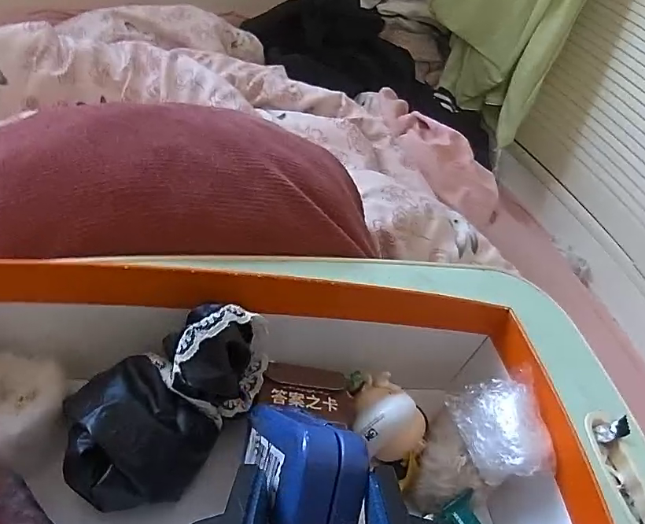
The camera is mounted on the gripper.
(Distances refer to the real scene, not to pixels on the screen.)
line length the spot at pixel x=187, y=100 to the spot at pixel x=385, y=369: 43 cm.
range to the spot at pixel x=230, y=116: 33 cm.
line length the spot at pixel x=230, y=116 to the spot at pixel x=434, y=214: 27 cm.
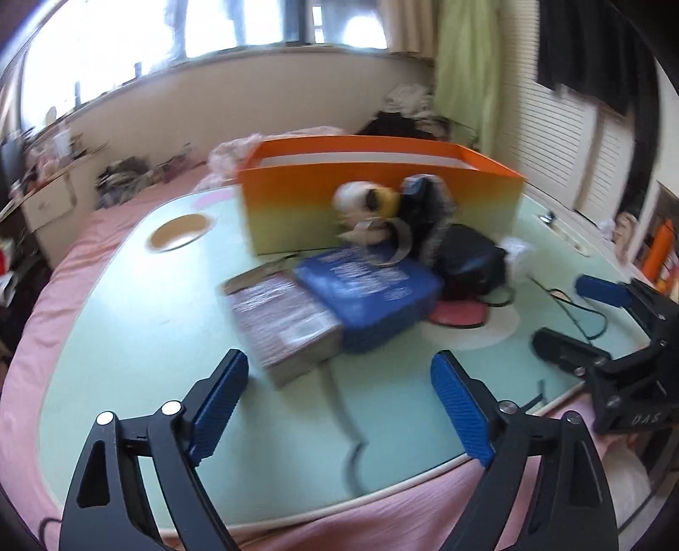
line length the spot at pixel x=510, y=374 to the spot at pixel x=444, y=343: 4 cm.
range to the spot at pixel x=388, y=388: 11 cm.
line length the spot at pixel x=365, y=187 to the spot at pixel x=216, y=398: 13 cm.
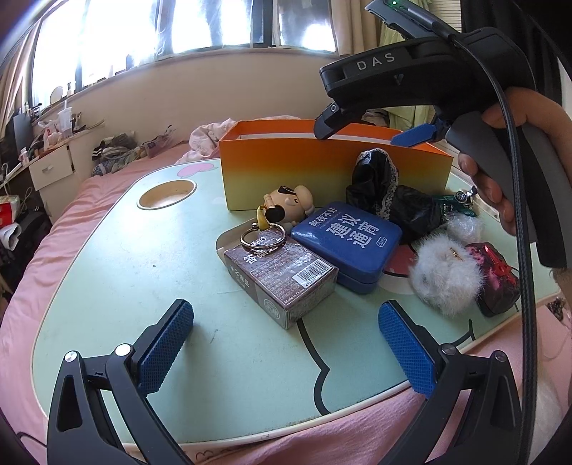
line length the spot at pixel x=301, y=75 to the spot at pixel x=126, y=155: 113 cm.
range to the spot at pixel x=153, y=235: 17 cm.
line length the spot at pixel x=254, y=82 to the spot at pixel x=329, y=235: 130 cm.
